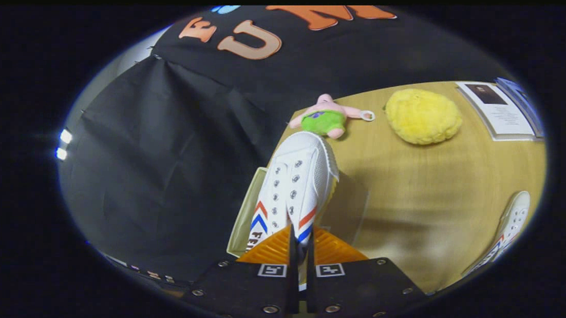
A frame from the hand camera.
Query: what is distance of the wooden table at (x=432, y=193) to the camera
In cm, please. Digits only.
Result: 21.3
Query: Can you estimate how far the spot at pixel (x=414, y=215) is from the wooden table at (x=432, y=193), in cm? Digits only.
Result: 6.0
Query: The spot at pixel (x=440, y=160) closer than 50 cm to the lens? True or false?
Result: true
